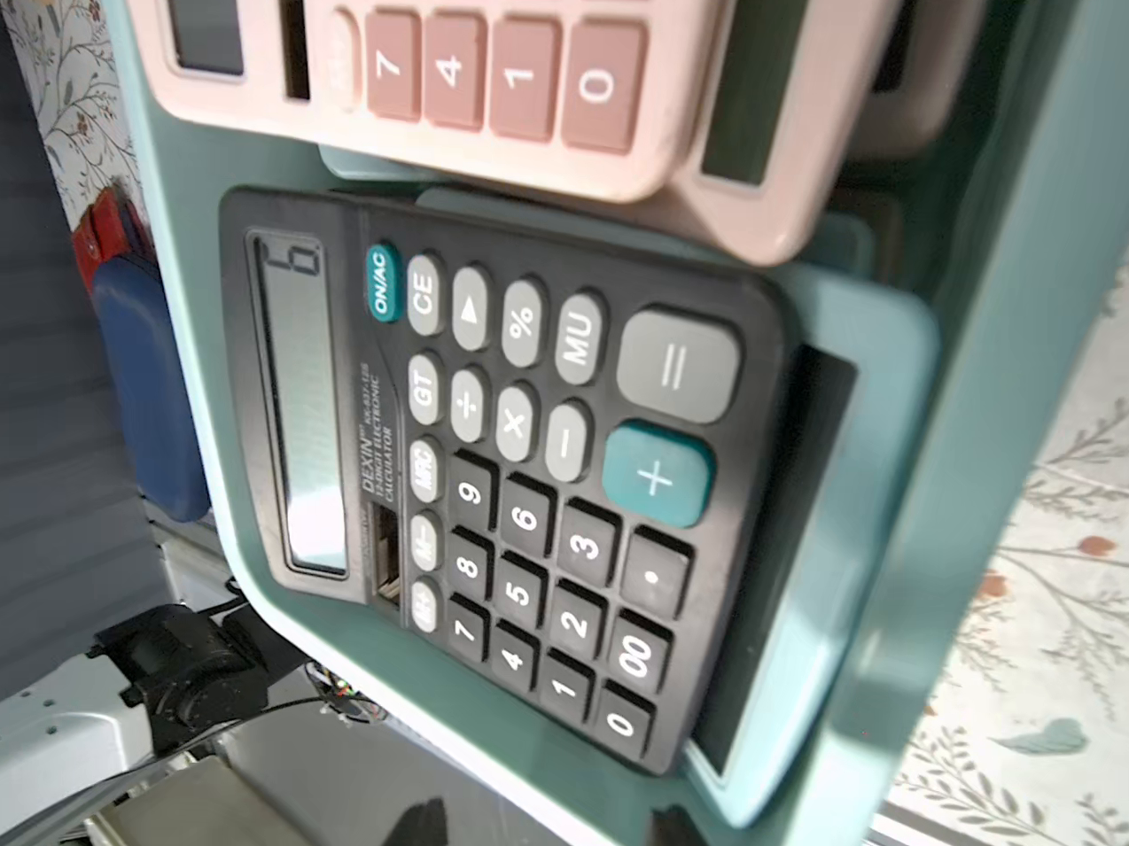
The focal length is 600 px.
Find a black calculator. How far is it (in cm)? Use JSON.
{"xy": [508, 399], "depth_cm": 14.0}
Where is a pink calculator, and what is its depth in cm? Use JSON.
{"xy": [656, 96], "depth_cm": 10.0}
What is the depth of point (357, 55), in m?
0.132
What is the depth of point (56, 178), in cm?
52.1
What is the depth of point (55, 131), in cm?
49.3
